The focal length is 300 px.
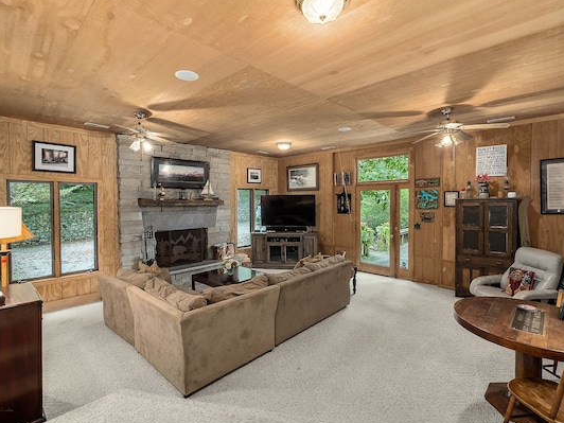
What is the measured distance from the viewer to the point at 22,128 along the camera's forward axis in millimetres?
4098

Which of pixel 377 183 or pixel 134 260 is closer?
pixel 134 260

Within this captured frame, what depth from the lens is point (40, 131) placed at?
4249 millimetres

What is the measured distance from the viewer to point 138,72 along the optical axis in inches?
105

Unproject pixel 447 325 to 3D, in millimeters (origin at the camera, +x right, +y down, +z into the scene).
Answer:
(2093, 1451, 3904)

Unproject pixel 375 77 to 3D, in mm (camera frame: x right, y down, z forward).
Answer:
(886, -1269, 2916)

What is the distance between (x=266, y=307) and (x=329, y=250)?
176 inches

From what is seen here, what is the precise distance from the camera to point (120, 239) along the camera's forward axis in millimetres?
5013

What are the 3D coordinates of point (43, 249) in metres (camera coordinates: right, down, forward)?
(-3.58, 0.57, 4.37)

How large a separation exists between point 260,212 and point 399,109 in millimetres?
4459

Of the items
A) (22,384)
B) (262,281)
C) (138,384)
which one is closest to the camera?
(22,384)

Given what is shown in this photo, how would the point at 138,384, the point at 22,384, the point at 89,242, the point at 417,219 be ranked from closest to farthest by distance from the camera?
the point at 22,384, the point at 138,384, the point at 89,242, the point at 417,219

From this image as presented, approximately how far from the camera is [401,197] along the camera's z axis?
6.25 metres

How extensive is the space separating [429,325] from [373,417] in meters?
2.05

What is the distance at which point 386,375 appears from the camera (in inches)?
110

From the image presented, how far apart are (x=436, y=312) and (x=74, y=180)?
577cm

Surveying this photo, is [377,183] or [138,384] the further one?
[377,183]

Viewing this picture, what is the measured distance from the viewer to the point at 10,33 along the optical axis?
204cm

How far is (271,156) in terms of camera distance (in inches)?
308

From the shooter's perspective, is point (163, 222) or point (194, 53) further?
point (163, 222)

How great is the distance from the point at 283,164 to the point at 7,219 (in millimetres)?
6460

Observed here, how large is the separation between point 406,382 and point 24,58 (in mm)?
4243

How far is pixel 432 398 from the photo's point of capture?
2.47 m
